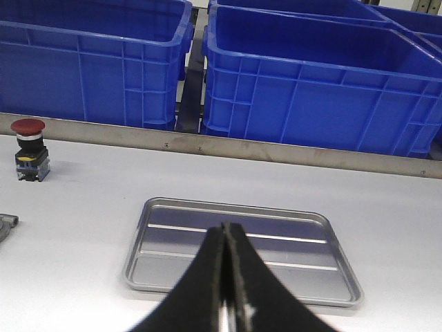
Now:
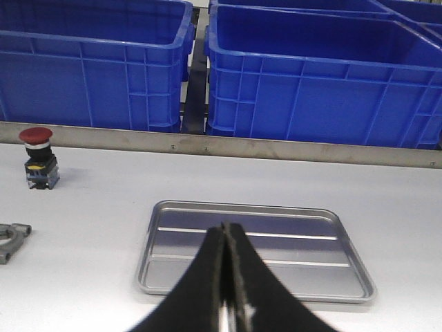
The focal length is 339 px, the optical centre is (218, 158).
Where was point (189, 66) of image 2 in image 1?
[186, 66]
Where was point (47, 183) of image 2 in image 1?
[37, 175]
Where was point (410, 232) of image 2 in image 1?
[399, 238]
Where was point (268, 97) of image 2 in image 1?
[264, 99]
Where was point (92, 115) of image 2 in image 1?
[87, 110]
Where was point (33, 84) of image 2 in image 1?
[28, 75]
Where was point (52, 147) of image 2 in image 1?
[44, 140]
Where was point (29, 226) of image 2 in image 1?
[16, 217]
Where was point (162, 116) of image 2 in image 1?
[157, 113]
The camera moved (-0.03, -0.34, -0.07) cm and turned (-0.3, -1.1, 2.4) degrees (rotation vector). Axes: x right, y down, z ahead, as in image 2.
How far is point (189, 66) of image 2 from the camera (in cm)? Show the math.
In image 1: (186, 66)
Lens distortion: small
Without the rotation = (186, 66) rotated by (0.3, 1.1, -2.4) degrees = (189, 66)
Disparity in x = 189 - 189 = 0 px, too small to triangulate
Depth ≈ 83.8 cm
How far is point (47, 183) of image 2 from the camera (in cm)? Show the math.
In image 1: (37, 175)
Lens distortion: small
Without the rotation = (37, 175) rotated by (0.3, 1.1, -2.4) degrees = (46, 180)
Disparity in y = 180 - 183 = -3 px, too small to triangulate
Depth ≈ 46.1 cm
